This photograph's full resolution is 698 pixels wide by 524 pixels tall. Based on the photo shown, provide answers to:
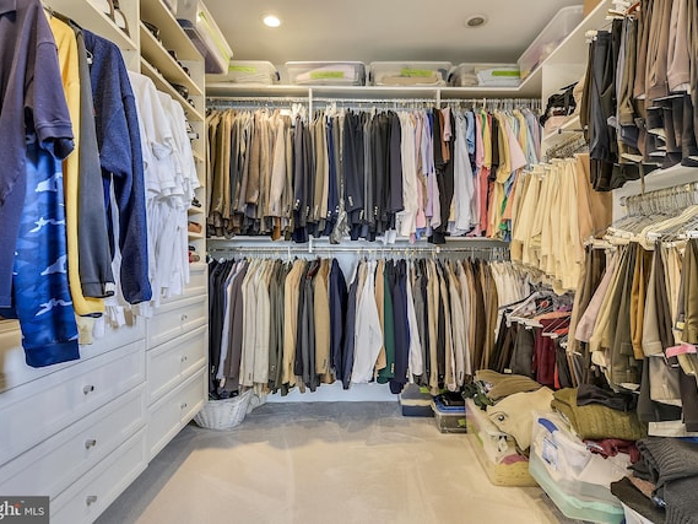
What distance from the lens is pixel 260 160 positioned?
242 cm

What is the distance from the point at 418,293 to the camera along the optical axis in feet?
7.99

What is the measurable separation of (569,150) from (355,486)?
2088 millimetres

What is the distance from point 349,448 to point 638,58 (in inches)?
86.1

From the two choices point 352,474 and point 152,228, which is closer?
point 152,228

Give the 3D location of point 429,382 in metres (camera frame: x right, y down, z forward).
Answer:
(0.51, 0.76, 2.42)

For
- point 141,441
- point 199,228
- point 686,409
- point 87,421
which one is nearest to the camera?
point 686,409

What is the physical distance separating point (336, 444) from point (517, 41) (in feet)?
9.27

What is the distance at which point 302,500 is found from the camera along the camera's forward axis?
1.76 m

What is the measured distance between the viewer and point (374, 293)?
2423 millimetres

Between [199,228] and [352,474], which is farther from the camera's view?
[199,228]

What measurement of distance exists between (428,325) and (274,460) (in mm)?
1177

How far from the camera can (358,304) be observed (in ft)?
7.84

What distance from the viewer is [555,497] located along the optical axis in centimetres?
148

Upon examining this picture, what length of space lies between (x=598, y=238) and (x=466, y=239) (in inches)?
45.5

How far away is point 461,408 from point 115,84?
2.40 meters

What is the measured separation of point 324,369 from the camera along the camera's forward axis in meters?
2.36

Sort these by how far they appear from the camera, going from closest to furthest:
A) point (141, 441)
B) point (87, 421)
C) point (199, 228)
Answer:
point (87, 421) → point (141, 441) → point (199, 228)

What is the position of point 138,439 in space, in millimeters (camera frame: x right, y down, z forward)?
(-877, 741, 1626)

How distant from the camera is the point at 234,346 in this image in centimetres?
240

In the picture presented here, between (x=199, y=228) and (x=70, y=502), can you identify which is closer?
(x=70, y=502)

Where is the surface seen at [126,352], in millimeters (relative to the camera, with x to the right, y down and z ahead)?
(-873, 358, 1538)

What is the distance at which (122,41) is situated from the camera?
1527 mm
